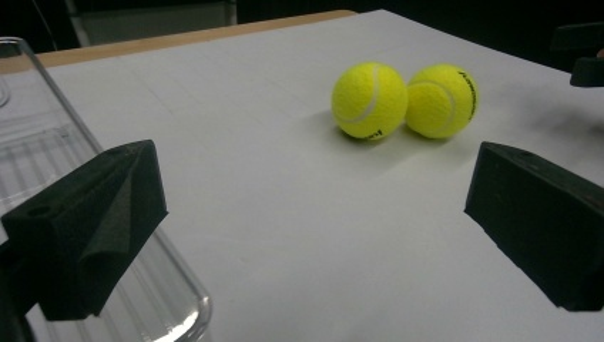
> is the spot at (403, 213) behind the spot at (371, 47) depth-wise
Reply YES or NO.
NO
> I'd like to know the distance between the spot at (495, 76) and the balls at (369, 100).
31.4 centimeters
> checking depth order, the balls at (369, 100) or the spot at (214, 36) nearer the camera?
the balls at (369, 100)
